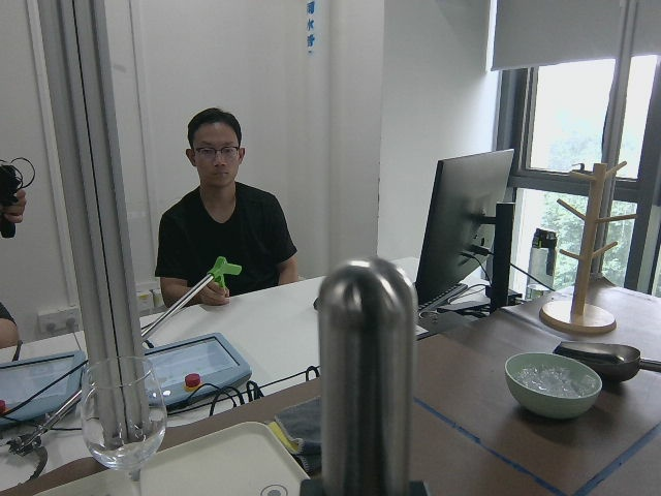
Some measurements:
[request] In this photo, does the point at (319, 90) lie less than 4.3 m from the point the shot was taken from? Return a boolean.
[reply] True
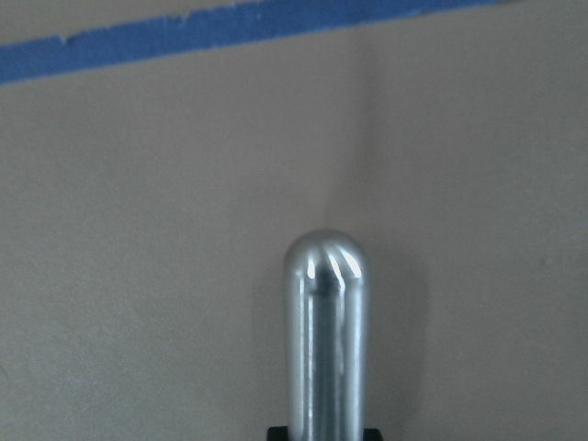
[request] In this photo, does the point at (362, 25) lie less than 0.28 m from the point the shot was taken from? Return a boolean.
[reply] True
